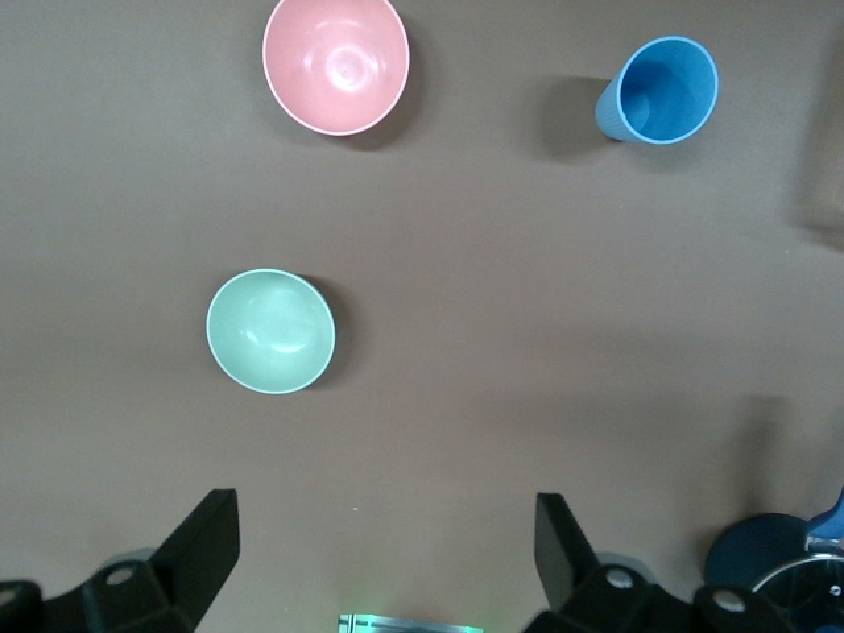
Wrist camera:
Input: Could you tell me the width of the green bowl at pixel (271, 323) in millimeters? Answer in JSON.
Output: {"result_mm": 132}
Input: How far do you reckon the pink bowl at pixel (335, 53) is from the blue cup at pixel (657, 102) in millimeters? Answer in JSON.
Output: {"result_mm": 318}
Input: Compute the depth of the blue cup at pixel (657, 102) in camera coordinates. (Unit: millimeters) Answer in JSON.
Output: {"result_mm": 493}
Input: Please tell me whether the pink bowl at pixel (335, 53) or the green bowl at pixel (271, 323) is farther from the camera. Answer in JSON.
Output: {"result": "green bowl"}
